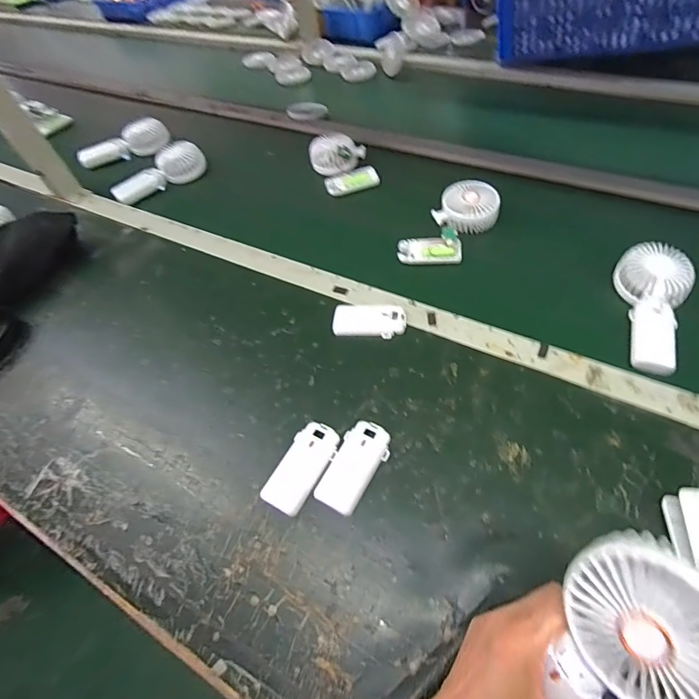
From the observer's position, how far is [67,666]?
45.01 inches

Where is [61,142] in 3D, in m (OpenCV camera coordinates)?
(-0.784, -0.573, 1.217)

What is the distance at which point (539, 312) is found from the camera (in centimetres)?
70.4

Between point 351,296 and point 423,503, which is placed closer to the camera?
point 423,503

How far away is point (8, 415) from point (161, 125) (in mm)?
728

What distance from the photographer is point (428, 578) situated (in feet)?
1.266

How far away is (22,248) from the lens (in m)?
0.747

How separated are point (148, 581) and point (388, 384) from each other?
305mm

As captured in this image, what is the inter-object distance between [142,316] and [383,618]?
0.517m

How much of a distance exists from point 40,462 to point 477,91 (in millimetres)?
1213

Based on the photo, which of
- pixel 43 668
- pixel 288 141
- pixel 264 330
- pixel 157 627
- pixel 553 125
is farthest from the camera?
pixel 43 668

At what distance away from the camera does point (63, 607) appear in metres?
1.204

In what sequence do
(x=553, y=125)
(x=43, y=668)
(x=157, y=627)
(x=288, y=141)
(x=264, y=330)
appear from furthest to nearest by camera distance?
1. (x=43, y=668)
2. (x=553, y=125)
3. (x=288, y=141)
4. (x=264, y=330)
5. (x=157, y=627)

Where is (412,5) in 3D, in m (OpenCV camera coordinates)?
(0.190, -1.035, 1.191)

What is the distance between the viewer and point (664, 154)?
90.6 centimetres

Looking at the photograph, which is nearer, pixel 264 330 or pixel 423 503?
pixel 423 503

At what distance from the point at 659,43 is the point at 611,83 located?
11.3 centimetres

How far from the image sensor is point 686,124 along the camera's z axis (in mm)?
844

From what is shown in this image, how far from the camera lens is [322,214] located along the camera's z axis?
0.997m

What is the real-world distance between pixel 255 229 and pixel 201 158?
0.582ft

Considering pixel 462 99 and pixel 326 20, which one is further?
pixel 326 20

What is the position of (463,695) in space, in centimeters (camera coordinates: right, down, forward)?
(7.3, 21.6, 27.0)

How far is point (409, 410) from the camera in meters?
0.485
